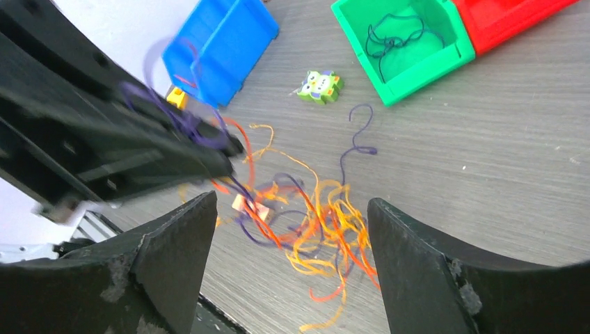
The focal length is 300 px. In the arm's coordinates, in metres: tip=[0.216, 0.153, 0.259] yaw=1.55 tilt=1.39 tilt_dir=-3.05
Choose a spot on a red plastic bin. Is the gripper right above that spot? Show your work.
Red plastic bin: pixel (497, 19)
Spot straight below the gripper: (407, 270)
Gap right in the picture ≈ 0.158 m
Gap up in the picture ≈ 0.261 m
Picture right, in the arm's axes = (cos(yaw), sin(yaw)) = (cos(1.55), sin(1.55)) = (0.021, 1.000)
Picture up, in the arm's axes = (-sin(yaw), cos(yaw)) = (-1.000, 0.021)
Move = gap right · picture right + gap up · picture up = 0.158 · (0.021, 1.000) + 0.261 · (-1.000, 0.021) = (-0.258, 0.163) m
Target = tip + move = (0.216, 0.153) + (-0.258, 0.163) = (-0.042, 0.316) m
Distance to move = √((-0.258)² + 0.163²) = 0.305 m
Lined up (within 0.02 m)? 0.305 ≥ 0.02, so no
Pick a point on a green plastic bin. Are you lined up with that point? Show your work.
Green plastic bin: pixel (435, 62)
Spot straight below the gripper: (407, 270)
Gap right in the picture ≈ 0.083 m
Gap up in the picture ≈ 0.234 m
Picture right, in the arm's axes = (cos(yaw), sin(yaw)) = (cos(1.55), sin(1.55)) = (0.021, 1.000)
Picture up, in the arm's axes = (-sin(yaw), cos(yaw)) = (-1.000, 0.021)
Move = gap right · picture right + gap up · picture up = 0.083 · (0.021, 1.000) + 0.234 · (-1.000, 0.021) = (-0.232, 0.088) m
Target = tip + move = (0.216, 0.153) + (-0.232, 0.088) = (-0.016, 0.241) m
Distance to move = √((-0.232)² + 0.088²) = 0.248 m
Lined up (within 0.02 m)? 0.248 ≥ 0.02, so no
